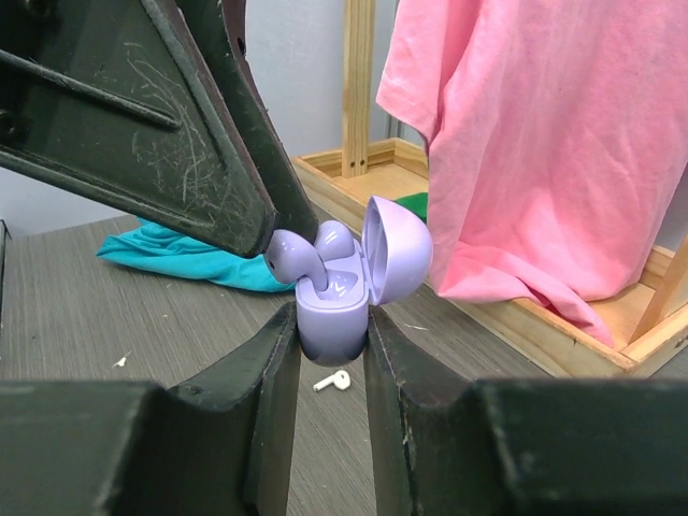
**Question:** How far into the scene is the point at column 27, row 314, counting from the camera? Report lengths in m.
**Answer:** ~0.450 m

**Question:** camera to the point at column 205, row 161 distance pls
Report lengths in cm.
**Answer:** ~9.8 cm

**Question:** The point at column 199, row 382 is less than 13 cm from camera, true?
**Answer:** yes

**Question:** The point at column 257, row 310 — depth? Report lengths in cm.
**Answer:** ~46.3 cm

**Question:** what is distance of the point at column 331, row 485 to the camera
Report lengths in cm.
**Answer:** ~30.2 cm

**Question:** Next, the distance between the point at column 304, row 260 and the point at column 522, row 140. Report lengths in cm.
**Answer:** ~36.4 cm

